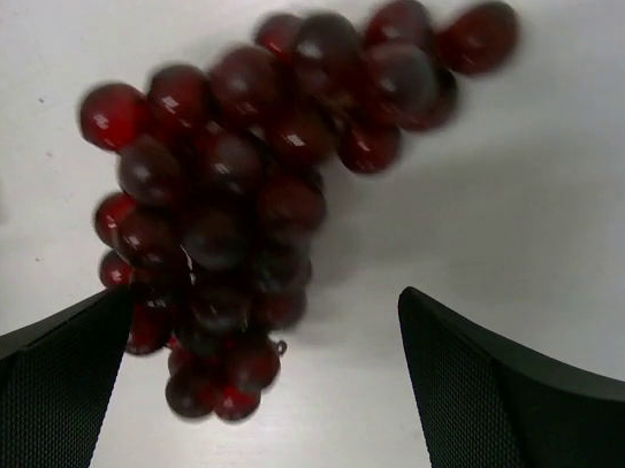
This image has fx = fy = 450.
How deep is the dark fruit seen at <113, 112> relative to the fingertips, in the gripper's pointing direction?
about 22 mm

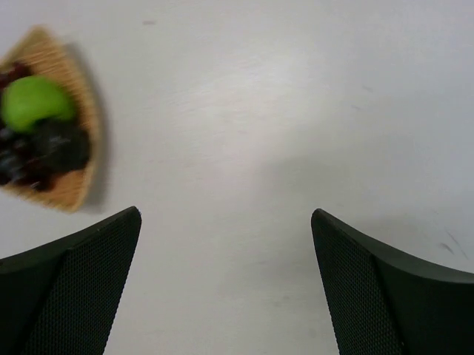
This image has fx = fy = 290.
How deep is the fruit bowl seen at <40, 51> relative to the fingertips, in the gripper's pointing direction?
about 273 mm

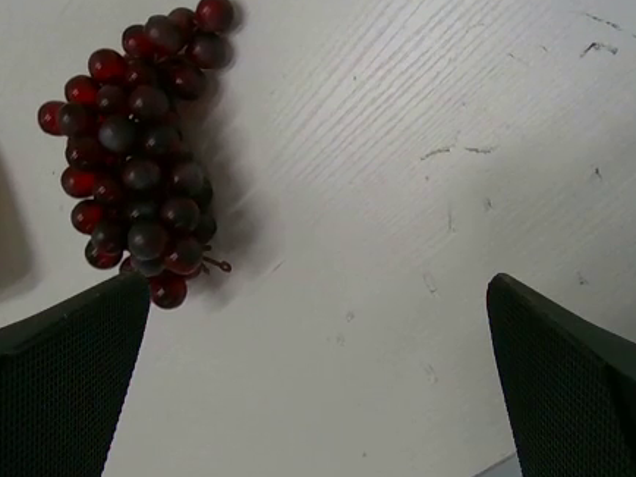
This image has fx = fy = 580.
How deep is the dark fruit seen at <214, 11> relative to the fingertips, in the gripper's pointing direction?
about 199 mm

